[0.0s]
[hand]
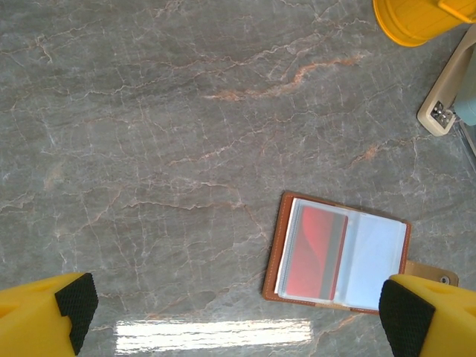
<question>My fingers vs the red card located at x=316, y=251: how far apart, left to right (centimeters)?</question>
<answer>7.6 cm right</answer>
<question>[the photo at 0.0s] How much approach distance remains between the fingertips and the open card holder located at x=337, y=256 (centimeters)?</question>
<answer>16.1 cm</answer>
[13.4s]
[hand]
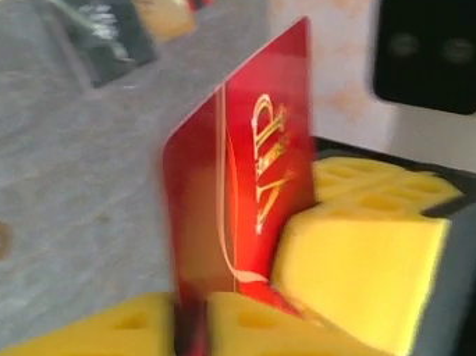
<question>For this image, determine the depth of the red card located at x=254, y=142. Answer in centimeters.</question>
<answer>10.0 cm</answer>
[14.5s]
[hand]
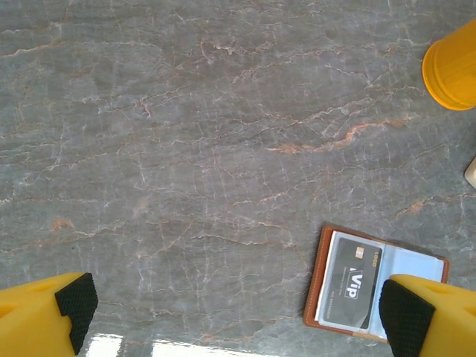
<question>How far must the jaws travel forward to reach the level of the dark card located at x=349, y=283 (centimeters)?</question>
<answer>15.9 cm</answer>
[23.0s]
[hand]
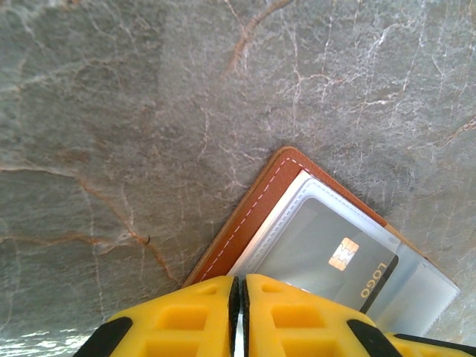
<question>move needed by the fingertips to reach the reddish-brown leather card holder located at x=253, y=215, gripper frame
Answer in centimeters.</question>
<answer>0.4 cm right, 2.4 cm up, 0.4 cm forward</answer>
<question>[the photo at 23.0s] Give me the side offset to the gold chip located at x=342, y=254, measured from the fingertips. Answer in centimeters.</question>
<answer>3.6 cm right</answer>
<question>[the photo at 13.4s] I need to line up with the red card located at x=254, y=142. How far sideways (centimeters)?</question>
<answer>1.1 cm right</answer>
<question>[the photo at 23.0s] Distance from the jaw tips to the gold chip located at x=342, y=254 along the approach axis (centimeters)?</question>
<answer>1.2 cm</answer>
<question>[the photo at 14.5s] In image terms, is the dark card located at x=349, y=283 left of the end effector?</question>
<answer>no</answer>
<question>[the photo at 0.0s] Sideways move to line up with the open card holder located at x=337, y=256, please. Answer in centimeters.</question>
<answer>9.9 cm right</answer>
